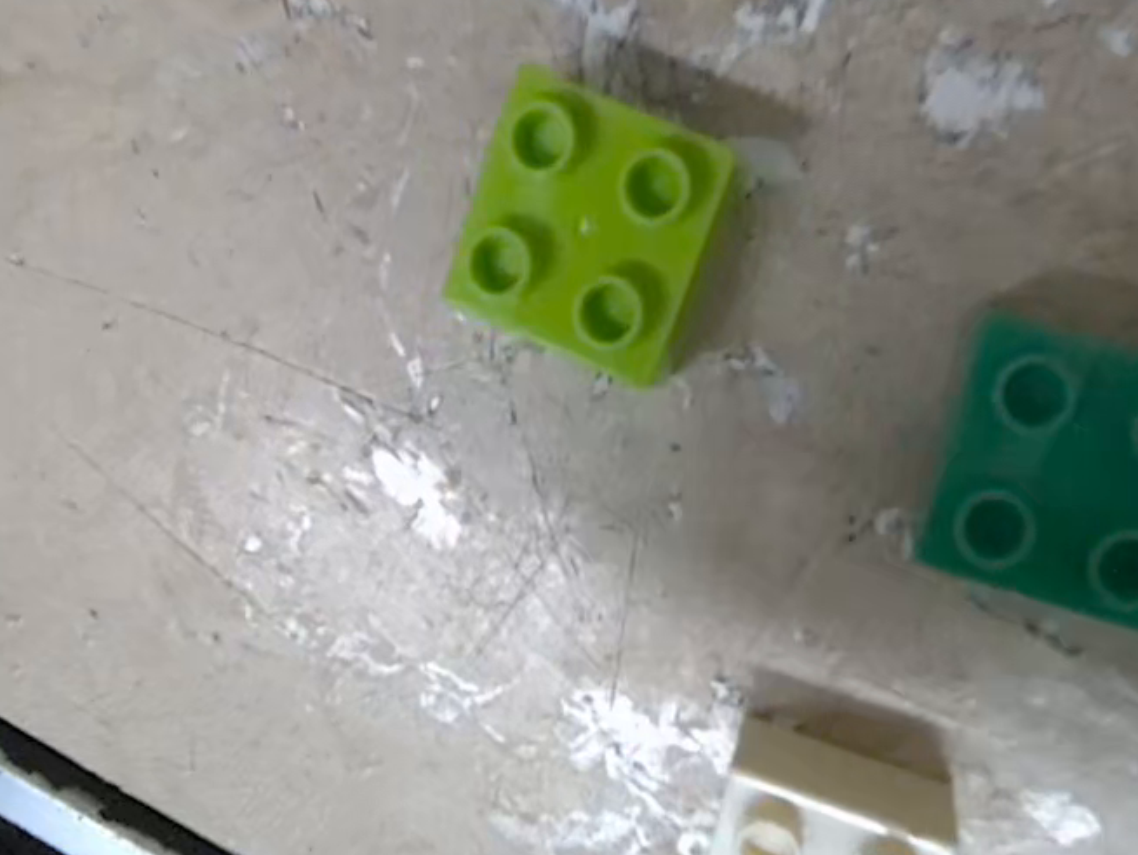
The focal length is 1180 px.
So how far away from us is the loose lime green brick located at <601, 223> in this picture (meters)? Approximately 0.155 meters
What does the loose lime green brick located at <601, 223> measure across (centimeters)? Approximately 3.2 centimeters
